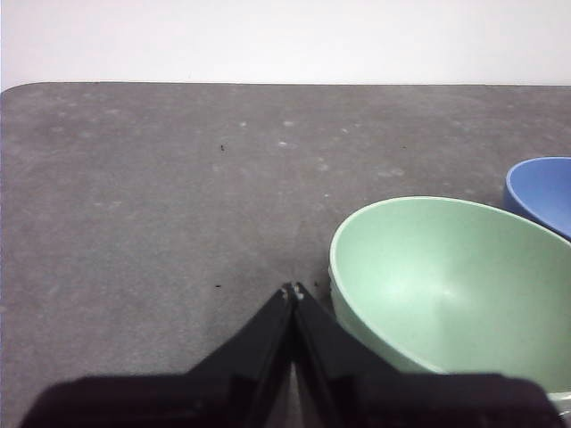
The depth at pixel <111, 258> is 0.327m.
Of pixel <143, 81> and pixel <69, 285>, the camera is closer to pixel <69, 285>.
Between pixel <364, 196> and pixel <461, 33>, the object deeper in the scene is pixel <461, 33>.
Of pixel <155, 332> and pixel <199, 17>, the one sitting further away is pixel <199, 17>.
